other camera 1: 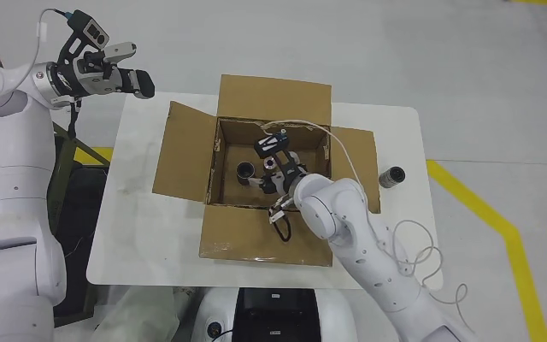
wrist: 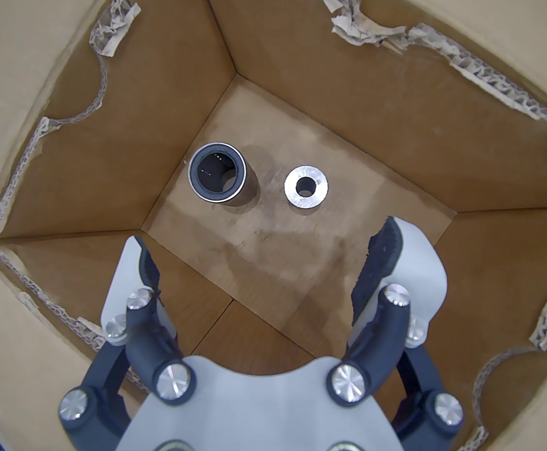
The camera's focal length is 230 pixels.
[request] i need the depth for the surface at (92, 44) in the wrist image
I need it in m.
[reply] 0.119 metres.
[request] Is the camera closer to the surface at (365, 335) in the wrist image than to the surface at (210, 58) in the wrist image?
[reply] Yes.
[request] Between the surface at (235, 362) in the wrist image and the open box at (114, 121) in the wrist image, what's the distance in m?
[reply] 0.203 metres.
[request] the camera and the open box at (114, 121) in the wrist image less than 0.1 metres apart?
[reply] No.
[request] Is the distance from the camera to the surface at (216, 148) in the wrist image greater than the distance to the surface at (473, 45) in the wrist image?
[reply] Yes.
